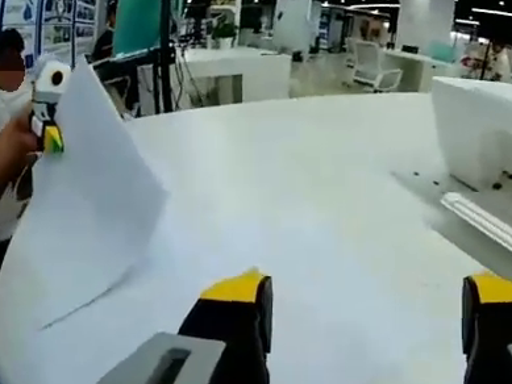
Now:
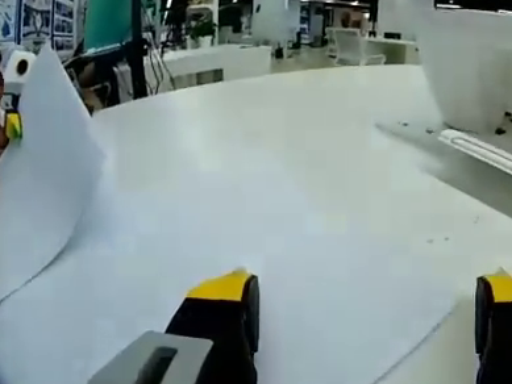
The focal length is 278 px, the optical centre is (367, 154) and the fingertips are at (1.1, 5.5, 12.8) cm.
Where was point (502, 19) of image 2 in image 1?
[503, 100]
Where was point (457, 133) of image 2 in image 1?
[457, 196]
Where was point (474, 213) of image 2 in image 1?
[465, 269]
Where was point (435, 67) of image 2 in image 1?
[443, 127]
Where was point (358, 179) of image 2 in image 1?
[372, 229]
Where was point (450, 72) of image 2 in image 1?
[457, 134]
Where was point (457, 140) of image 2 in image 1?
[457, 204]
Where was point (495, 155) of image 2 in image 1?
[488, 223]
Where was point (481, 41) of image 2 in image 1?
[484, 115]
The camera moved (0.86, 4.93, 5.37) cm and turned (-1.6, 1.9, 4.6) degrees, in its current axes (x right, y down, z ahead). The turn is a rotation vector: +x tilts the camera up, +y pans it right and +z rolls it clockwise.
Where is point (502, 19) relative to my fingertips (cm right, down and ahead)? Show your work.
In image 1: (503, 100)
Lens distortion: too large to triangulate
Estimated depth ≈ 20.2 cm
Right of the camera ≈ 11.8 cm
Down from the camera ≈ -11.9 cm
Offset = (right, down, depth) − fingertips = (11.8, -11.9, 20.2) − (1.1, 5.5, 12.8) = (10.7, -17.4, 7.4) cm
Is that point where the fingertips would close? no
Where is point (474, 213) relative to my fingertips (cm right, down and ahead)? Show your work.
In image 1: (465, 269)
Lens distortion: too large to triangulate
Estimated depth ≈ 19.0 cm
Right of the camera ≈ 7.9 cm
Down from the camera ≈ 4.4 cm
Offset = (right, down, depth) − fingertips = (7.9, 4.4, 19.0) − (1.1, 5.5, 12.8) = (6.8, -1.1, 6.2) cm
Is that point where the fingertips would close? no
